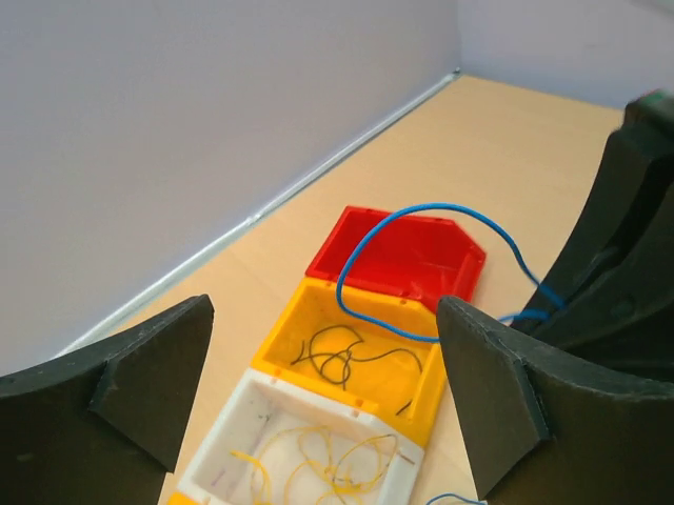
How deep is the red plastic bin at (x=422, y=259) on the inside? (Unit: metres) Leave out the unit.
0.08
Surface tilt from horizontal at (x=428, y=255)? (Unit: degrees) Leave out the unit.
86
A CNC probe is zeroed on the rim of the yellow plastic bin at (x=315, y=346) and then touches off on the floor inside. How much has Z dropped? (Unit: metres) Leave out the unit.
0.07
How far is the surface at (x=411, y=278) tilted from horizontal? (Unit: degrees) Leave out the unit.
1
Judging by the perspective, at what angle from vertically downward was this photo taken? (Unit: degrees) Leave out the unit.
45
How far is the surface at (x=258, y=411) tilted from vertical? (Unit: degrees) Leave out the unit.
0
